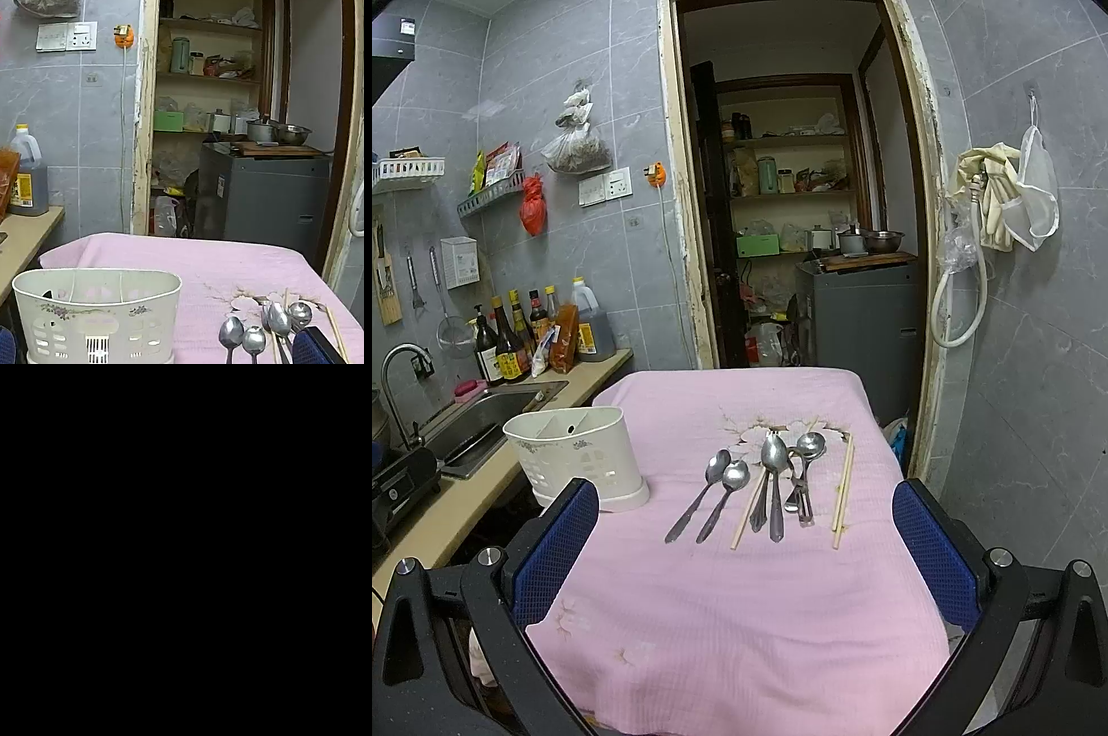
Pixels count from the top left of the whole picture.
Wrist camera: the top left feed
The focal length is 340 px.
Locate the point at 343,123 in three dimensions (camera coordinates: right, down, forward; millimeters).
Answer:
(582, -227, 1104)

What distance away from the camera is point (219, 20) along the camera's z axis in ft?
6.892

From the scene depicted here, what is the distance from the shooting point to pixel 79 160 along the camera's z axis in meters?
0.945

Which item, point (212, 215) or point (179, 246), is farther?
point (212, 215)

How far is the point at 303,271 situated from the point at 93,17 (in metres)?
0.854

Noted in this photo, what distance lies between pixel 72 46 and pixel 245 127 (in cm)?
150.1

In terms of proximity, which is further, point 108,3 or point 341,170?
point 341,170

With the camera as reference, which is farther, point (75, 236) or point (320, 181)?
point (320, 181)

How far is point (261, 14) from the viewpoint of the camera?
2.094m

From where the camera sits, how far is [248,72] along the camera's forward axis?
2258 millimetres

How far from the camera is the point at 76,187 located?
961 millimetres

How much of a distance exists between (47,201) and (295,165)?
3.402ft

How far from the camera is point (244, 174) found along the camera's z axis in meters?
1.384

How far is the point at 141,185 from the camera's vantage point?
39.03 inches

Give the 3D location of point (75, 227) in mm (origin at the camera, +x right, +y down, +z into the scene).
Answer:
(-326, 135, 986)

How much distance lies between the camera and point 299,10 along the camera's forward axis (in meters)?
1.779

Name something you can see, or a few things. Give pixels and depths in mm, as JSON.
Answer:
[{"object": "white utensil caddy", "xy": [98, 323], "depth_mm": 318}]

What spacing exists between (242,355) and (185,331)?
0.319ft
